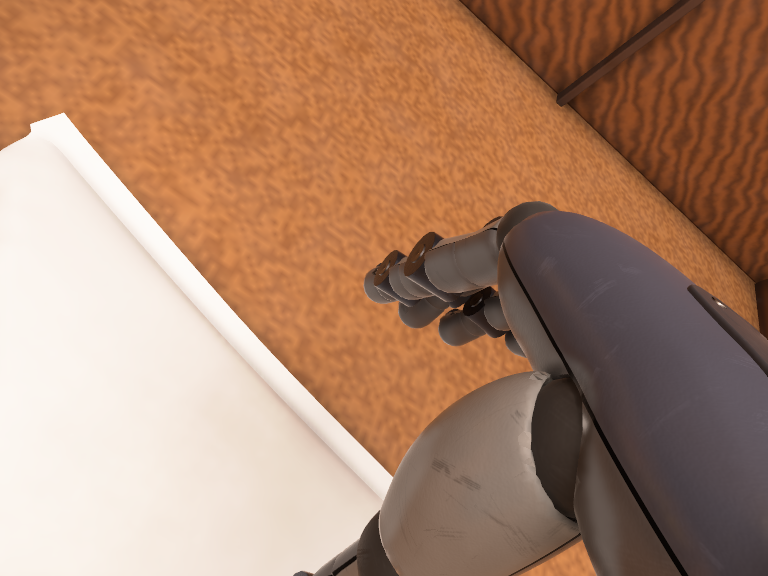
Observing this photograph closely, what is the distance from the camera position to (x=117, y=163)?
0.36 m

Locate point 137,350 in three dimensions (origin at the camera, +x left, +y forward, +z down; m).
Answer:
(0.113, 0.284, 0.029)

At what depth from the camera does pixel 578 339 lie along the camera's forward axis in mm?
99

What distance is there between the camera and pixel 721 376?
84 mm

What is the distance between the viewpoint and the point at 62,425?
0.25m

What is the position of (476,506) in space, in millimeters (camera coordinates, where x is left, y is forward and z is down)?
(-15, 98, 35)

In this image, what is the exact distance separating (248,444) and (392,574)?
0.20 metres

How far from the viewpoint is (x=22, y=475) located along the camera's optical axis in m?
0.24

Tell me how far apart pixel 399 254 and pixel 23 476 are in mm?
170

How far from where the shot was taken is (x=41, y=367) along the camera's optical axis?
0.832 feet

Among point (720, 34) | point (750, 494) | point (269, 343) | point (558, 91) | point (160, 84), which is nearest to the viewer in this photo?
point (750, 494)

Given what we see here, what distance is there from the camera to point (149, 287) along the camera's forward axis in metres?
0.31

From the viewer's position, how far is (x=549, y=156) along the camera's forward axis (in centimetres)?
66.0

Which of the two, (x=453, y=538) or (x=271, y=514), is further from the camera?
(x=271, y=514)

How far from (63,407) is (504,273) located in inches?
8.14

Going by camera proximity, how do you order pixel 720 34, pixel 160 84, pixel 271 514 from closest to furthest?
pixel 271 514 → pixel 160 84 → pixel 720 34

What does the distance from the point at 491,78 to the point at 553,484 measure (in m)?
0.62

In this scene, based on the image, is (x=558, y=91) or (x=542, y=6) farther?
(x=558, y=91)

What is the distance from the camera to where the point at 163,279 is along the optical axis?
0.32 m

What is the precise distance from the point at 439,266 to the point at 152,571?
18.3cm

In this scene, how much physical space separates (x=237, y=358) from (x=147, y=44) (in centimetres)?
22.7

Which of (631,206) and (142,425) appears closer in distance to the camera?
(142,425)

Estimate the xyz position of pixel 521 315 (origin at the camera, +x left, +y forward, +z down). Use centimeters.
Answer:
(-2.6, 11.6, 0.5)
